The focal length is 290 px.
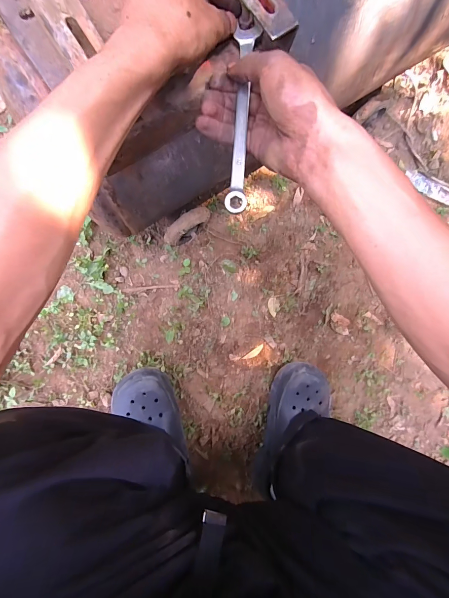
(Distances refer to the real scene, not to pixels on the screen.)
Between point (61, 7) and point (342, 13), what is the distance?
28.9 centimetres

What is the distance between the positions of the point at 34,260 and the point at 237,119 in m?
0.215

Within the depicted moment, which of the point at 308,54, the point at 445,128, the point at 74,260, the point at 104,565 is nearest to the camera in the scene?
the point at 104,565

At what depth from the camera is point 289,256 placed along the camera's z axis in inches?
23.80

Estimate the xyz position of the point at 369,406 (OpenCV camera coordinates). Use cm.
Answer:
(31.9, 23.7, 64.5)

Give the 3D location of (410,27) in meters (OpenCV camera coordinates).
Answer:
(0.237, -0.347, 0.374)

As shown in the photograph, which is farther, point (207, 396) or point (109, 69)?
point (207, 396)

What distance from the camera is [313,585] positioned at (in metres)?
0.267

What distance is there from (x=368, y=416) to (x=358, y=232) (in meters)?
0.553

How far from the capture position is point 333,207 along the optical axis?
231mm

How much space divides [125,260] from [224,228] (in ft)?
0.668

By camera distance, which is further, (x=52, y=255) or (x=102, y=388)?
(x=102, y=388)

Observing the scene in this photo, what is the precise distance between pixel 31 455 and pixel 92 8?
0.368m

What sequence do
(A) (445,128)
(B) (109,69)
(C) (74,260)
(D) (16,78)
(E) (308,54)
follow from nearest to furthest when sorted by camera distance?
(B) (109,69) → (D) (16,78) → (E) (308,54) → (C) (74,260) → (A) (445,128)

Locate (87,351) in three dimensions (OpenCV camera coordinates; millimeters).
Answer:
(-256, 99, 549)

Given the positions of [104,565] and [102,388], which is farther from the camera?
[102,388]

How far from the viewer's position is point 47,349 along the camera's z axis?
54.1 centimetres

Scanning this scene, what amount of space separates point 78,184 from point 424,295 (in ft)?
0.784

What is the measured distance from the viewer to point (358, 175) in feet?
0.691

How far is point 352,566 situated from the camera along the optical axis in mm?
254

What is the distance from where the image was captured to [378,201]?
20.9cm

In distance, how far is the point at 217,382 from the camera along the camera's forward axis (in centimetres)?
59.1

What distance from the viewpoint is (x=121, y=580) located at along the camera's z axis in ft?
0.694
